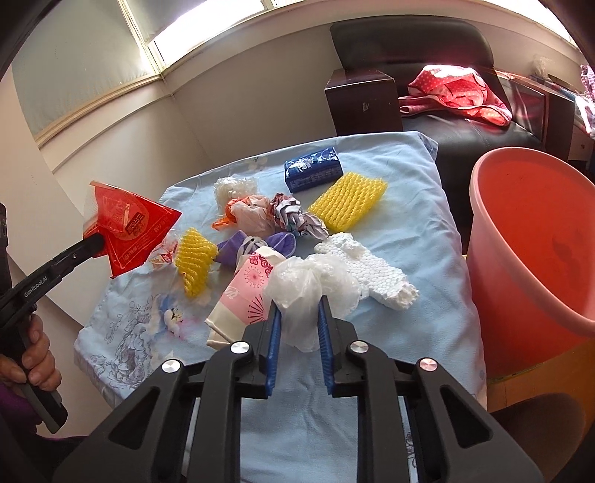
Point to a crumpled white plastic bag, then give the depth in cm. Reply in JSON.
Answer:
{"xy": [309, 282], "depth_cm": 11.5}

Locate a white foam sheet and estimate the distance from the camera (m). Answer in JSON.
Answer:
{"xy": [376, 271], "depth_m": 0.164}

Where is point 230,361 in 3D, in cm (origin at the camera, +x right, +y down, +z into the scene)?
(-2.4, 4.0, 7.0)

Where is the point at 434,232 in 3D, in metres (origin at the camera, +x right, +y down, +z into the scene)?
(0.115, -0.010, 0.170)

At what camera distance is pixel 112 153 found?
0.741 metres

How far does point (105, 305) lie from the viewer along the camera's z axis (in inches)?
10.81

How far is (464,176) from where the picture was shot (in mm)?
520

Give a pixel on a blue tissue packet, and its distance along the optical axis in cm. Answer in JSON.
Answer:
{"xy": [314, 169], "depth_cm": 27.8}

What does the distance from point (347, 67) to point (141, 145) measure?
3.552ft

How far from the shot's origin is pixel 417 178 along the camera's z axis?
22.4cm

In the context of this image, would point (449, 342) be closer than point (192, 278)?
Yes

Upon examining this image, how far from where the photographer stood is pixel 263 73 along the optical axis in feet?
3.194

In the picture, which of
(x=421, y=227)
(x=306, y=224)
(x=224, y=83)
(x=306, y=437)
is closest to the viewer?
(x=306, y=437)

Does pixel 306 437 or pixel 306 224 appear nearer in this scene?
pixel 306 437

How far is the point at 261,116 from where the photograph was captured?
46.59 inches

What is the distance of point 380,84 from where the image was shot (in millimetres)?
434

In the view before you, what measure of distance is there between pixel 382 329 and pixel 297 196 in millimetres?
202

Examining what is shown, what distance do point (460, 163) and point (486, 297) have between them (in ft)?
1.785

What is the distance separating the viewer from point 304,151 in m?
0.359

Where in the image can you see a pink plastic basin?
[528, 238]

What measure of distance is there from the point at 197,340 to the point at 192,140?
1452mm

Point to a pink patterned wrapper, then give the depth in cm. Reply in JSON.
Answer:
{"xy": [245, 294], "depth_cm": 16.0}
